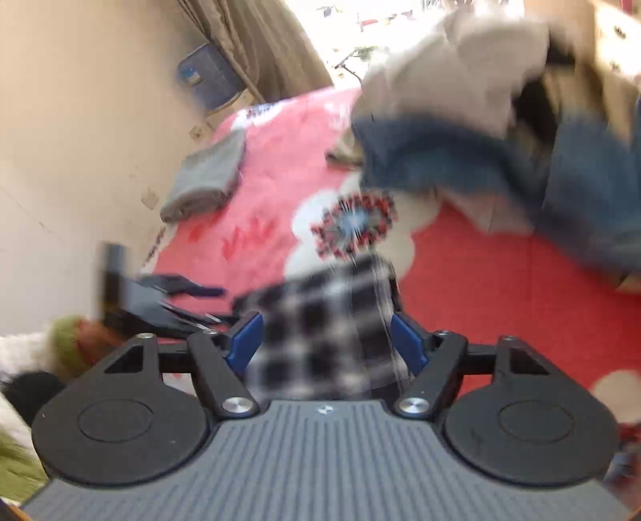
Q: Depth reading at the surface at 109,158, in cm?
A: 119.7 centimetres
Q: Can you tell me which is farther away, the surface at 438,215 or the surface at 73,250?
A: the surface at 73,250
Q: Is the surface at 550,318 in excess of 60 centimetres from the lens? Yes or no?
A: no
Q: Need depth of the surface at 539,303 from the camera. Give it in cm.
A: 26.3 centimetres
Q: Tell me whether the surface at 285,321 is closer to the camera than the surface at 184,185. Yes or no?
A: yes
